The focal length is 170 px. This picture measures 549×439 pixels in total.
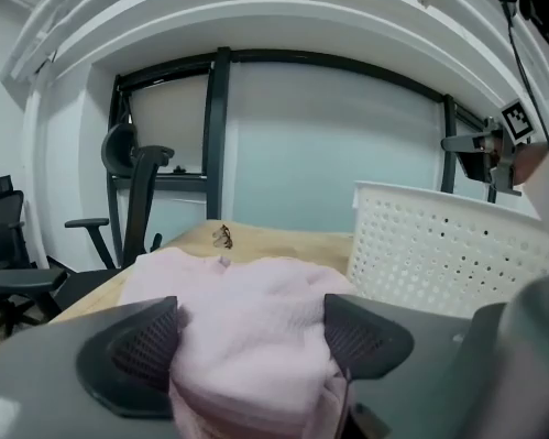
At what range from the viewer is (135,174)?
28.1cm

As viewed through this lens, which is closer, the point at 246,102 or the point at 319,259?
the point at 319,259

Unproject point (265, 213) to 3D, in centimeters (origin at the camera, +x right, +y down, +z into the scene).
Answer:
(-5.9, -3.7, 113.0)

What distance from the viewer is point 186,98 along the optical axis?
3.102ft

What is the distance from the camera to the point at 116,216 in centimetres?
107.1

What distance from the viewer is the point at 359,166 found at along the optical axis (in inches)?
41.49

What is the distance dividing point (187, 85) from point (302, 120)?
85.6 cm

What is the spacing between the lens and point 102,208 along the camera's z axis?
942mm

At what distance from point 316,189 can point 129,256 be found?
41.11 inches

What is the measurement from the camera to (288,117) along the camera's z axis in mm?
980

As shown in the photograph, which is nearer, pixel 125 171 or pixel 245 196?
pixel 125 171

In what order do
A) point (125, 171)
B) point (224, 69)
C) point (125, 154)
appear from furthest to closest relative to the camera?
1. point (224, 69)
2. point (125, 154)
3. point (125, 171)

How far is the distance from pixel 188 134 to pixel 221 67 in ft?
1.71

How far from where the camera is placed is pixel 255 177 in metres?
1.07

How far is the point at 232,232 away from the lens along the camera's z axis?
61.2 cm

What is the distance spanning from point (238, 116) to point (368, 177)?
3.136ft

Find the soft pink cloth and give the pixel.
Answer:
(231, 291)

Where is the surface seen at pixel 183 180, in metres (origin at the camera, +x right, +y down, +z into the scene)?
(-0.595, -0.258, 0.980)
